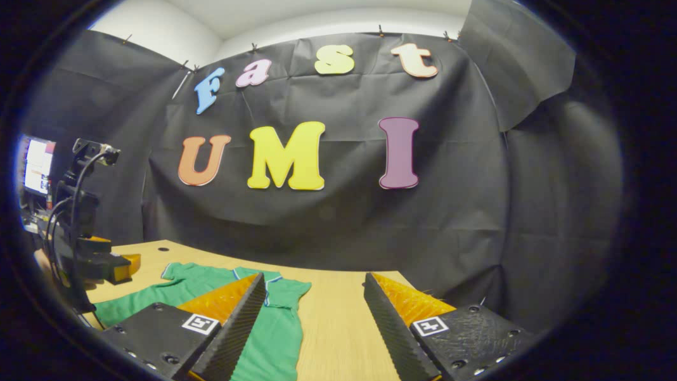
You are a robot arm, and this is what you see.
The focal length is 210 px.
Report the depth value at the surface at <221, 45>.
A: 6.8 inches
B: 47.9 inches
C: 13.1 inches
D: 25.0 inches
B
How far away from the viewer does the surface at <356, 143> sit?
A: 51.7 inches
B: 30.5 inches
B
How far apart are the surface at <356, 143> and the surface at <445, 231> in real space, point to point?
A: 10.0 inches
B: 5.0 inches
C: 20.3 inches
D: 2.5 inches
C
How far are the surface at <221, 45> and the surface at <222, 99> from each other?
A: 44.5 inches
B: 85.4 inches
A
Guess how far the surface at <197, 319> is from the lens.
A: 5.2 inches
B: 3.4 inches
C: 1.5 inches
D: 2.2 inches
D
